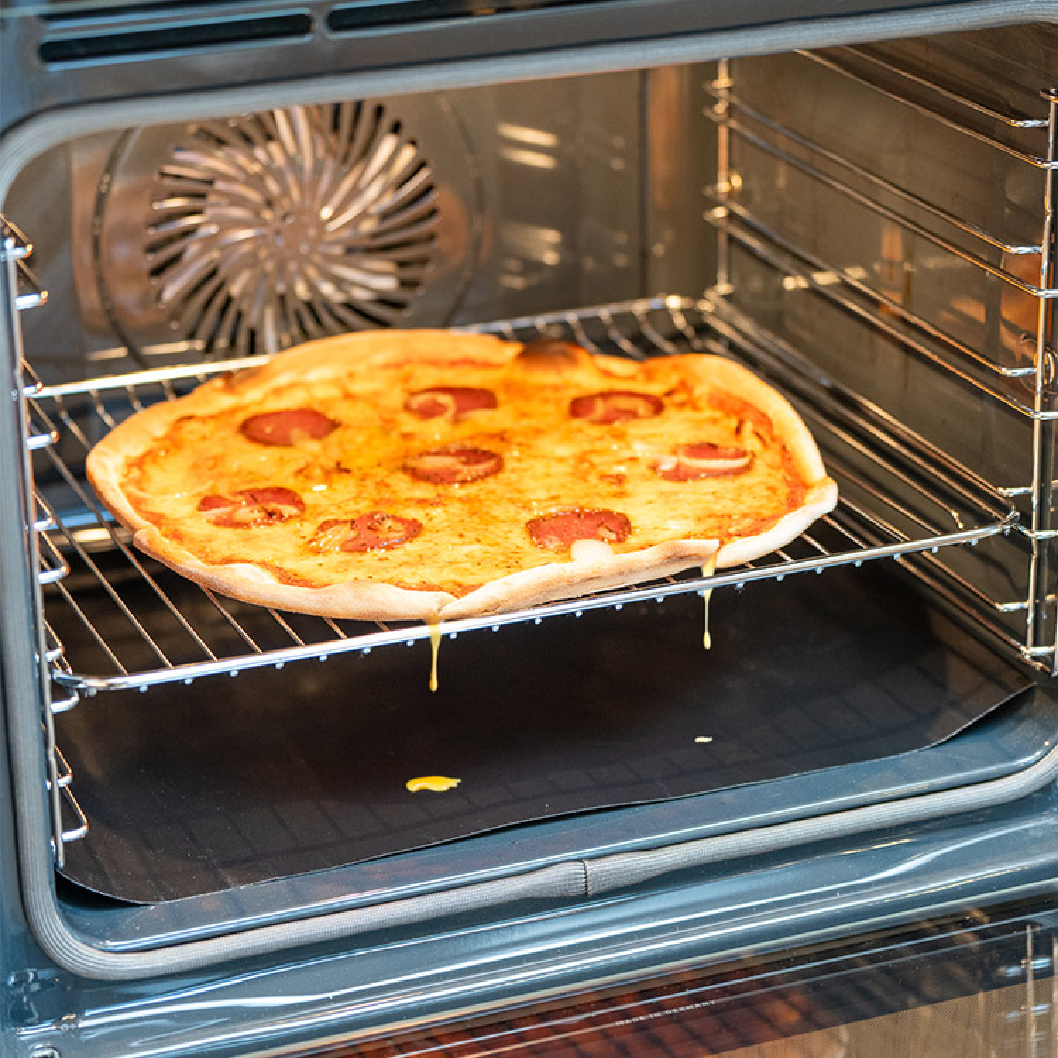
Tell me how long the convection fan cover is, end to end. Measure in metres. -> 0.20
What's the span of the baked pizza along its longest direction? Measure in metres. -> 0.35
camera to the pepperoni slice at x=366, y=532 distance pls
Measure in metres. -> 1.23
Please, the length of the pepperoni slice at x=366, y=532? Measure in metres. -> 0.05
